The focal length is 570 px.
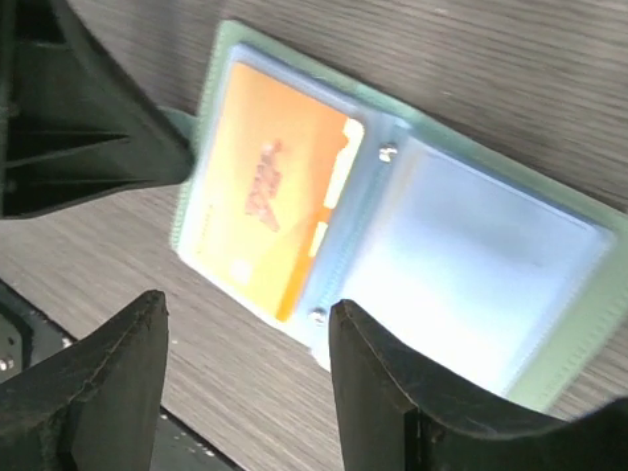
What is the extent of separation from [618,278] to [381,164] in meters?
0.074

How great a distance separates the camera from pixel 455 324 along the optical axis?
0.191m

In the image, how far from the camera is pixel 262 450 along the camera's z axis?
0.893 feet

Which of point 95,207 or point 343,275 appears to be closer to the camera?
point 343,275

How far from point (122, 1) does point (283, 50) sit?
0.082m

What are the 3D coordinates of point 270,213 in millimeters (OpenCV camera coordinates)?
(-17, -8, 212)

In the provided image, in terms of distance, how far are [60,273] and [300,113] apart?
0.198 m

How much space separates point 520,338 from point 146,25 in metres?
0.182

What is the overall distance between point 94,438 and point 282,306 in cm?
14.4

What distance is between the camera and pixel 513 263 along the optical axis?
175mm

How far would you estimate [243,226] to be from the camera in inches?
8.67

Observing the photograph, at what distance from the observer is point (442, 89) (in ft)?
0.584

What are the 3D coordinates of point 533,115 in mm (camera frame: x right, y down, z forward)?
(61, -34, 168)

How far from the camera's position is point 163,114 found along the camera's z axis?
212 mm

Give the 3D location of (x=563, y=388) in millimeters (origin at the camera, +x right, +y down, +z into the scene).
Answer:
(78, 48, 187)

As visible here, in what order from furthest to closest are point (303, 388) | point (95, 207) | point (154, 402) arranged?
point (95, 207), point (303, 388), point (154, 402)

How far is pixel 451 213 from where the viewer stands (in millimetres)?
179

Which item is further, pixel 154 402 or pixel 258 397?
pixel 258 397

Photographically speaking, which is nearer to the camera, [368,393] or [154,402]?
[368,393]

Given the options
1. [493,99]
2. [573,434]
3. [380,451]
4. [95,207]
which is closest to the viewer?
[573,434]

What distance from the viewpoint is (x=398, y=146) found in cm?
18.0

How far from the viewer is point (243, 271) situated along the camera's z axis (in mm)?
227

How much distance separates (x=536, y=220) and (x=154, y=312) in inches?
4.29
